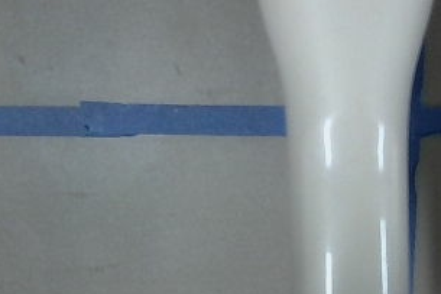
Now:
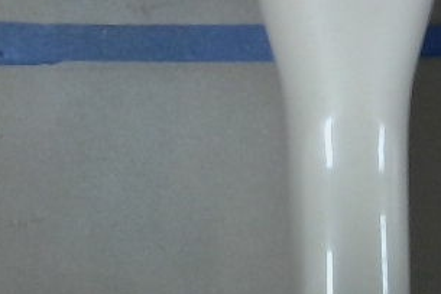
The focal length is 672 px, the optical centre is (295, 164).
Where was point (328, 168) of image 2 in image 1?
moved
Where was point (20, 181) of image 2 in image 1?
[99, 233]
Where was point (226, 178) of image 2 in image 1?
[275, 233]
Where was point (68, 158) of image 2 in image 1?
[141, 214]
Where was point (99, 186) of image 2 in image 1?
[166, 238]
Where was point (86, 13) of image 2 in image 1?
[160, 95]
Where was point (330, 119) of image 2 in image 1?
moved
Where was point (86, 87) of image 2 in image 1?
[158, 156]
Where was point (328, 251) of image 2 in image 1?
moved
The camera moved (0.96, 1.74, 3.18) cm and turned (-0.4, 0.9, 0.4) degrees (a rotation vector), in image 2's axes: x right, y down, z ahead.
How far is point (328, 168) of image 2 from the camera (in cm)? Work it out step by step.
Same point in image 1: it moved, so can't triangulate
Depth by eye ≈ 12.6 cm
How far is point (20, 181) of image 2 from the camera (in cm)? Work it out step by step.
Same point in image 1: (99, 233)
Lens distortion: small
With the camera's turn undone = (99, 233) rotated by (0.4, -0.9, -0.4) degrees = (88, 230)
Disparity in x = 88 − 20 = 68 px
Pixels from centre = 88 − 295 = -207 px
Depth = (focal length × move right − pixels from centre × move ahead) ÷ disparity = (672 × 0.96 − (-207) × 3.18) ÷ 68 = (645.12 − (-658.26)) ÷ 68 = 1303.38 ÷ 68 = 19.2 cm
